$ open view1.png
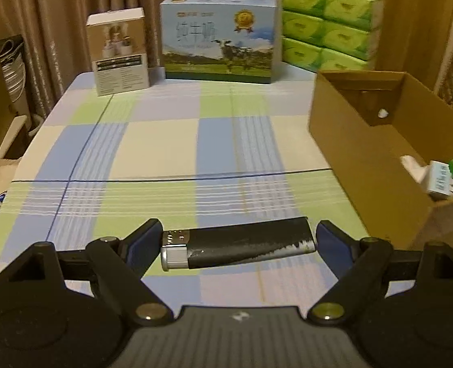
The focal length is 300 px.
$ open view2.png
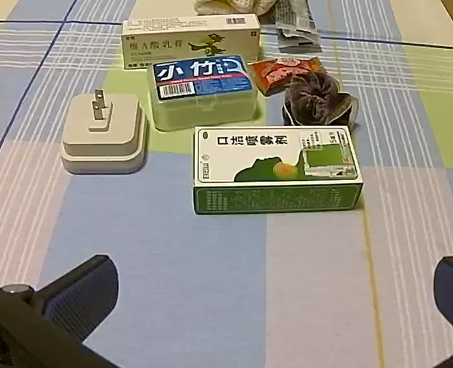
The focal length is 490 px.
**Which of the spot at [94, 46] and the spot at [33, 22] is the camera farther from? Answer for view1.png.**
The spot at [33, 22] is the more distant one.

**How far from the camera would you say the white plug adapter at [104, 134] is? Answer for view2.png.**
The camera is 35.0 centimeters from the white plug adapter at [104, 134].

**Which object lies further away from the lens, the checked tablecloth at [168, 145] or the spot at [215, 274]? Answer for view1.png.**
I think the checked tablecloth at [168, 145].

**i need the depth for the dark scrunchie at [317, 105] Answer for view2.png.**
Its depth is about 37.1 centimeters.

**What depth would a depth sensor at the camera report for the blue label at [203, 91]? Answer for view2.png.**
Somewhere near 38.1 centimeters.

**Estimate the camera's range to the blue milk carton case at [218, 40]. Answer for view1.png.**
The camera is 66.3 centimeters from the blue milk carton case at [218, 40].

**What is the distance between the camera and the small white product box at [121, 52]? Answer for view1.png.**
62.4 centimeters, roughly.

